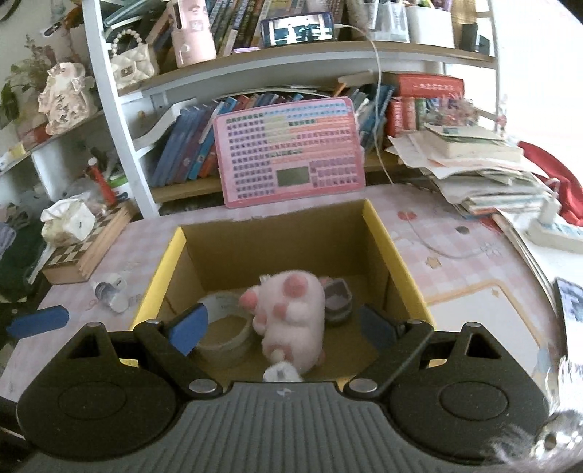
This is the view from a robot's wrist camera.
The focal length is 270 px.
Of the point at 416,189 and the cardboard box at 394,255, the camera is closer to the cardboard box at 394,255.
Measured from the camera, the farther of the point at 286,59 and the point at 433,255 is the point at 286,59.
The estimated depth of the point at 450,114 from the camera is 55.4 cm.
The camera is separated from the point at 354,172 by 57.9 cm.
